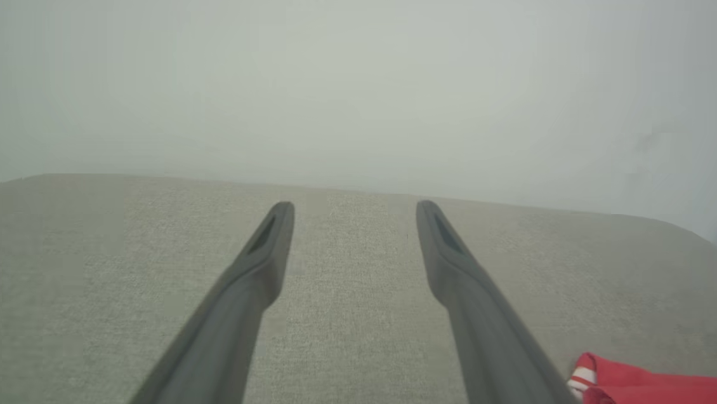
Now find how far the point at column 573, row 34 is from the spot at column 659, row 396. Measure in cm. No need to be exact. Reply in plain English.
Best guess: 57 centimetres.

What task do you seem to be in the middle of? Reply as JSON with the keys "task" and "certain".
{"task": "possibly handling or picking up a piece of fabric", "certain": false}

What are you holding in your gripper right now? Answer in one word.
Nothing

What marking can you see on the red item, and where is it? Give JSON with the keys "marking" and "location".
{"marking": "white stripes", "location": "at its left end"}

